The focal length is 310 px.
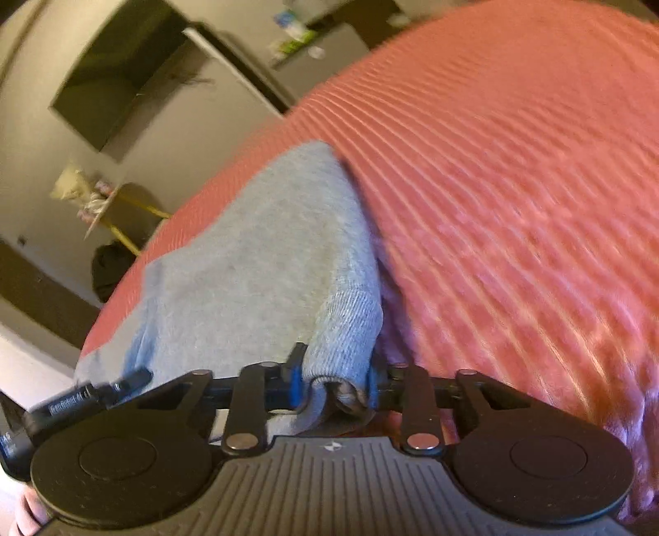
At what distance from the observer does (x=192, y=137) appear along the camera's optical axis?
5.774 ft

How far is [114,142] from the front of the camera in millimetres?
1578

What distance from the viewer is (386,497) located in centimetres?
4.4

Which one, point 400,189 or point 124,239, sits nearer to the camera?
point 400,189

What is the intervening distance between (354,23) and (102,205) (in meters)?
1.865

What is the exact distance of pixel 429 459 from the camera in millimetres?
53

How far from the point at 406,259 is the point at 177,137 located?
2.134 meters

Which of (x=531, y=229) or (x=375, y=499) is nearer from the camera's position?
(x=375, y=499)

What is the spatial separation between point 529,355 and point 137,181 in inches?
96.14

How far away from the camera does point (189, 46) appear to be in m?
1.264

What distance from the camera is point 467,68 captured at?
0.857ft

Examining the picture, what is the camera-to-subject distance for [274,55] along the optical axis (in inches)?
54.30

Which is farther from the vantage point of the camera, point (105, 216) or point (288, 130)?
point (105, 216)

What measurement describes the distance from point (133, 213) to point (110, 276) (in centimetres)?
51.4

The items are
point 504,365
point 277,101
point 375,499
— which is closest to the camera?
point 375,499

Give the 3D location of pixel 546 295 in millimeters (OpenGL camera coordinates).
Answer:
(98, -7, -115)

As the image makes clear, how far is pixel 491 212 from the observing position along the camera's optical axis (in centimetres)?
16.2

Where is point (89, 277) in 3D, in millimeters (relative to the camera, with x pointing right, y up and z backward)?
(-2300, 24, -2194)

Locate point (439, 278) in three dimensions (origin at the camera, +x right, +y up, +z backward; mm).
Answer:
(59, 1, -162)

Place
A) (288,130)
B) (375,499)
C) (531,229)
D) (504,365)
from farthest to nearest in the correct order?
(288,130) > (531,229) > (504,365) > (375,499)

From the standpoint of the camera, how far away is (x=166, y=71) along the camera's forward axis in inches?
52.23

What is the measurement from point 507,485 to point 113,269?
2.486 metres

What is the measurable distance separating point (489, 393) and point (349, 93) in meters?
0.469
